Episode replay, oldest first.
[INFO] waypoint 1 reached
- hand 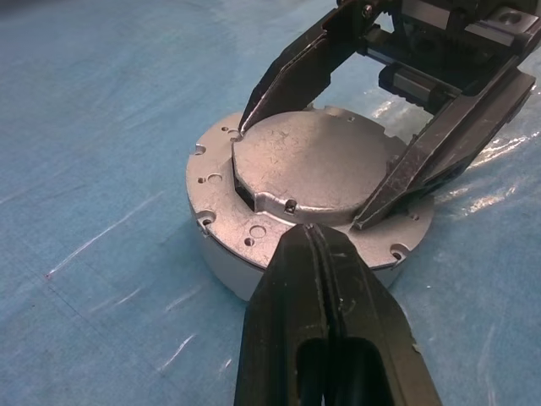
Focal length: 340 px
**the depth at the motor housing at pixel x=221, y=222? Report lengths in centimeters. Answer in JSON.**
{"result_cm": 11.9}

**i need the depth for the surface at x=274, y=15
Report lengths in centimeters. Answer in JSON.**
{"result_cm": 33.7}

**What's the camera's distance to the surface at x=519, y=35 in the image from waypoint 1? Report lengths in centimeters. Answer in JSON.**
{"result_cm": 11.2}

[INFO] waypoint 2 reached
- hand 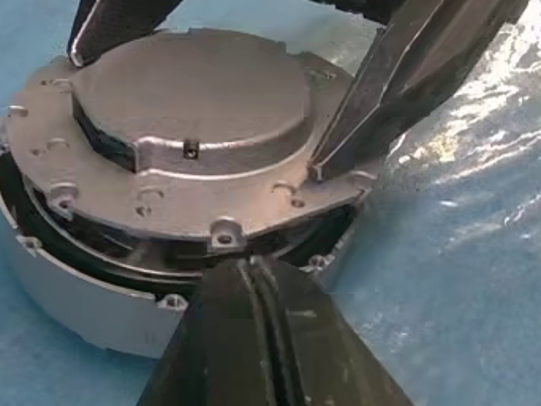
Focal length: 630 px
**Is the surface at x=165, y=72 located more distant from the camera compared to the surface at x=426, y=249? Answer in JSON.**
{"result": false}

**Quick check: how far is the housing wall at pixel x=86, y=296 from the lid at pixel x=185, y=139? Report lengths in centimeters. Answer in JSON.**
{"result_cm": 4.0}

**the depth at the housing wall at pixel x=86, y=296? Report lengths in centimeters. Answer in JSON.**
{"result_cm": 13.2}

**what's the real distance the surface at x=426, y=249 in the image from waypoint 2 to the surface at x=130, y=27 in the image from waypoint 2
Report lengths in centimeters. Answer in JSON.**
{"result_cm": 10.9}

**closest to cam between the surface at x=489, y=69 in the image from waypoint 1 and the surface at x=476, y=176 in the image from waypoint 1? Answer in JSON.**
{"result": "surface at x=489, y=69 in the image from waypoint 1"}

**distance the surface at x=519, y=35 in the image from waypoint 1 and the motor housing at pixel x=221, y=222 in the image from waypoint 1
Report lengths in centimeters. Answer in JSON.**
{"result_cm": 12.0}

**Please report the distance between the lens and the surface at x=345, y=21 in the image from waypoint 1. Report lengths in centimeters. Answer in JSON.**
{"result_cm": 14.8}

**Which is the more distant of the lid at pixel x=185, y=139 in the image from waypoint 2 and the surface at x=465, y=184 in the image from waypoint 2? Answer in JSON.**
{"result": "surface at x=465, y=184 in the image from waypoint 2"}

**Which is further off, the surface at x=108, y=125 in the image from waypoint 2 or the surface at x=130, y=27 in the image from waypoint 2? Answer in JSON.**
{"result": "surface at x=130, y=27 in the image from waypoint 2"}

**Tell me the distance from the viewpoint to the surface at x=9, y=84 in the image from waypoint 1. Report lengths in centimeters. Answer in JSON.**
{"result_cm": 25.4}

